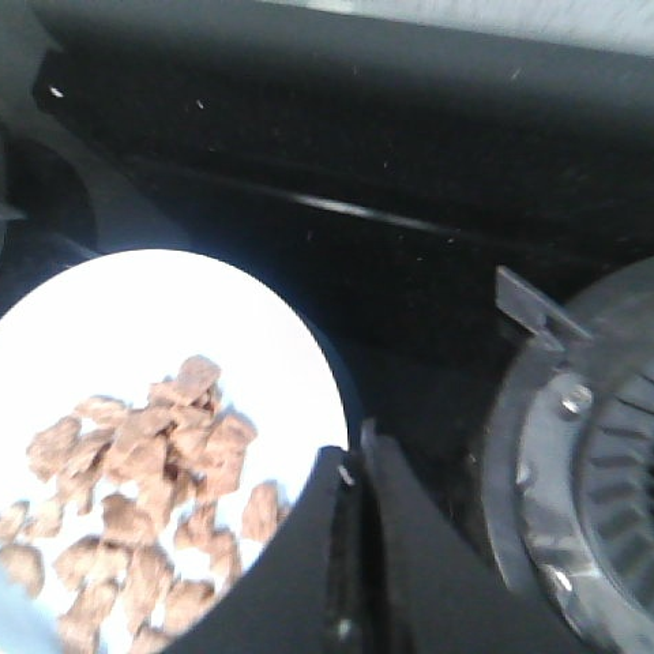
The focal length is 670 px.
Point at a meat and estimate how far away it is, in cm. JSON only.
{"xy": [19, 559], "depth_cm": 29.4}
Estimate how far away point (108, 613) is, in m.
0.280
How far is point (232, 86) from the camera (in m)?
0.338
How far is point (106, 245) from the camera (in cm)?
33.0
